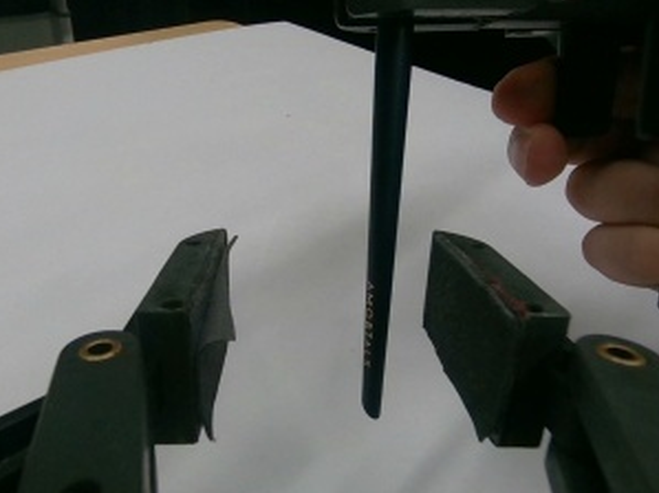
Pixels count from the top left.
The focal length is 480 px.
[request] Tell me which of the surface at (x=60, y=344) and the surface at (x=76, y=188) sits nearer to the lens.
[reply] the surface at (x=60, y=344)
[request] how much further back is the surface at (x=192, y=64) compared to the surface at (x=389, y=113)
Give it in centimeters.
[reply] 30.5 cm
[request] The surface at (x=300, y=287) — depth? Give it in centimeters.
[reply] 21.4 cm
[request] is the surface at (x=503, y=423) closer than 6 cm to the camera
(Y/N)
[reply] N
[request] Could you work out the distance between the surface at (x=389, y=113) and the surface at (x=60, y=344)? Give it in centimeters.
[reply] 14.3 cm
